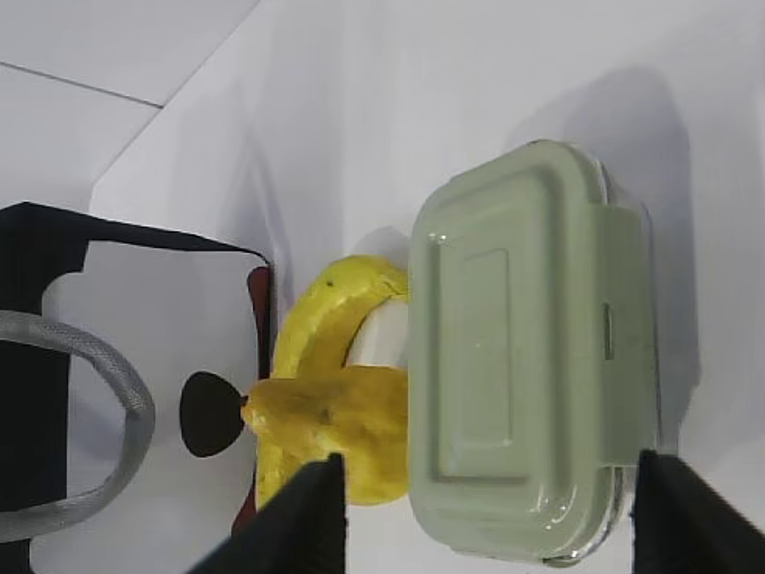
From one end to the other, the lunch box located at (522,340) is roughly 140 mm.
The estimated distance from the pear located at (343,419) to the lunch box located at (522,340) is 121 mm.
